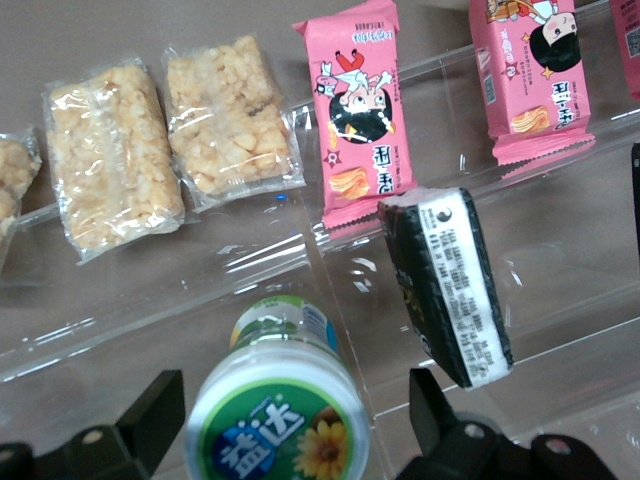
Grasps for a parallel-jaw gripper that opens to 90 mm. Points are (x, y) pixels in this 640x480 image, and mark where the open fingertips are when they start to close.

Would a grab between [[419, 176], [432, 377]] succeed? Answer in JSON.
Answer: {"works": true}

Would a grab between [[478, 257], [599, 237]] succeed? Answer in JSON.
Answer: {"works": false, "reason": "finger_hits_object"}

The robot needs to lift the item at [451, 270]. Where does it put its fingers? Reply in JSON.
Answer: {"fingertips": [[367, 279], [493, 258]]}

